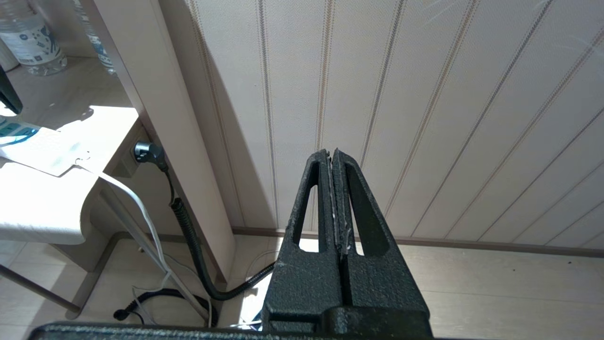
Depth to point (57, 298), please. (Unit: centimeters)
90.7 cm from the camera.
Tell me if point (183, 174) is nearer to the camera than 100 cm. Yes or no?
yes
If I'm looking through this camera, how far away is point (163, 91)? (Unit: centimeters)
About 53.6 cm from the camera.
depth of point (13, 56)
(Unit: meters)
Roughly 0.554 m.
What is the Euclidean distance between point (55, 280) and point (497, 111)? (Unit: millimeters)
Just about 1456 mm.
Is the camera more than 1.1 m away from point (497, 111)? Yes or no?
no
